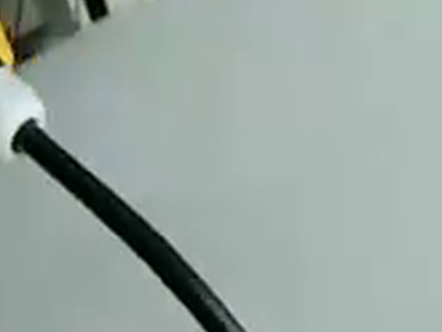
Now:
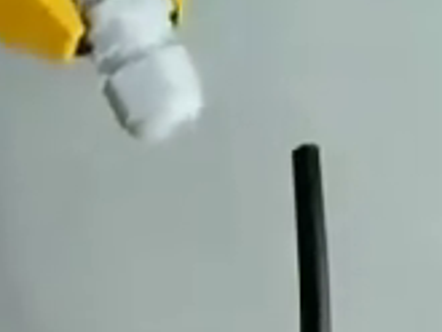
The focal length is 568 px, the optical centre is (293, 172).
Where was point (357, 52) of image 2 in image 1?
[254, 90]
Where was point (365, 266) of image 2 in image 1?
[302, 271]
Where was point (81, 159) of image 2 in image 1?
[28, 261]
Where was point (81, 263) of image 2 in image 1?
out of view
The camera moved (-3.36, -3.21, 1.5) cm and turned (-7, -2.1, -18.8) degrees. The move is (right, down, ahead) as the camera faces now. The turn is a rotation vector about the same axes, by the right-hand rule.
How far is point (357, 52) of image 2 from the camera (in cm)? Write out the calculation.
In image 1: (254, 90)
Lens distortion: small
Without the rotation = (254, 90) rotated by (7, 2.1, 18.8) degrees = (314, 14)
Disparity in x = 314 - 357 = -43 px
Pixels from centre = 314 - 293 = 21 px
Depth = (focal length × move right - pixels from centre × move ahead) / disparity = (568 × (-3.36) - 21 × 1.5) / (-43) = (-1908.48 - 31.5) / (-43) = -1939.98 / (-43) = 45.1 cm
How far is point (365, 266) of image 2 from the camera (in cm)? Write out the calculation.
In image 1: (302, 271)
Lens distortion: small
Without the rotation = (302, 271) rotated by (7, 2.1, 18.8) degrees = (301, 203)
Disparity in x = 301 - 365 = -64 px
Pixels from centre = 301 - 293 = 8 px
Depth = (focal length × move right - pixels from centre × move ahead) / disparity = (568 × (-3.36) - 8 × 1.5) / (-64) = (-1908.48 - 12) / (-64) = -1920.48 / (-64) = 30.0 cm
